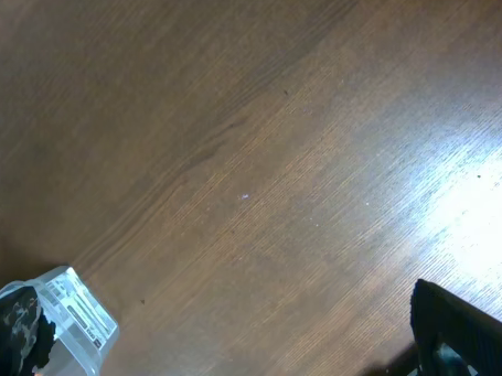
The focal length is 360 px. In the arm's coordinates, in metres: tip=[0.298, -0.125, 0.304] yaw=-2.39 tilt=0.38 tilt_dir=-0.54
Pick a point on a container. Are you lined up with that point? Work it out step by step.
Container: at (86, 326)
Going straight down, the gripper lands at: (243, 190)
Error right in the image ≈ -0.160 m
Error up in the image ≈ -0.142 m
Image right, in the arm's axes = (cos(yaw), sin(yaw)) = (cos(-2.39), sin(-2.39)) = (-0.731, -0.683)
Image up, in the arm's axes = (-sin(yaw), cos(yaw)) = (0.683, -0.731)
Move = error right × image right + error up × image up = -0.160 × (-0.731, -0.683) + (-0.142) × (0.683, -0.731) = (0.020, 0.213) m
Goal = tip + move = (0.298, -0.125) + (0.020, 0.213) = (0.318, 0.088) m
Length of the move = √(0.020² + 0.213²) = 0.214 m
Lined up (within 0.02 m)? 0.214 ≥ 0.02, so no
